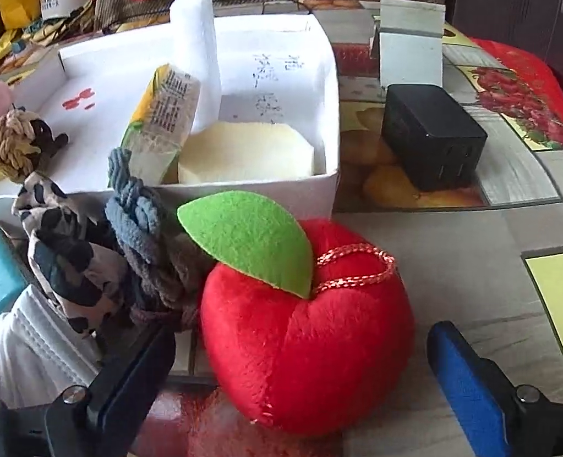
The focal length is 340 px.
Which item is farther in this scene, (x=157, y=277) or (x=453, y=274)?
(x=453, y=274)

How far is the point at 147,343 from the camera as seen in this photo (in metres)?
0.096

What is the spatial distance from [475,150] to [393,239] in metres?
0.071

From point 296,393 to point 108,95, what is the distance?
306 mm

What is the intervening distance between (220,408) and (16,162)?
0.205m

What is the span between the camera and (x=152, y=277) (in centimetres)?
10.2

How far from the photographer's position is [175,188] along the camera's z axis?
12.3cm

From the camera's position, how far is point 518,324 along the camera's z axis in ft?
0.390

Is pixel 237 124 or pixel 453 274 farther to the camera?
pixel 237 124

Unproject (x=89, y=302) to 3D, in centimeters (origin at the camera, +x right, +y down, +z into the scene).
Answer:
(-6.7, 2.5, 10.3)

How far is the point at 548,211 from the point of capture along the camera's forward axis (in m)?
0.159

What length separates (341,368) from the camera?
3.18 inches

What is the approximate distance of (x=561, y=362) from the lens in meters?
0.102

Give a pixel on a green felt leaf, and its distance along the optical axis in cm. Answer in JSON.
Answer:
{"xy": [253, 238], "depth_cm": 9.4}

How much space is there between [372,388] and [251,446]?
0.163 ft

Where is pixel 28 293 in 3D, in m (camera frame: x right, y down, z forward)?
(-0.092, 0.023, 0.096)

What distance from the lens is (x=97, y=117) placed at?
247 mm

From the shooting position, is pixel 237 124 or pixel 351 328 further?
pixel 237 124
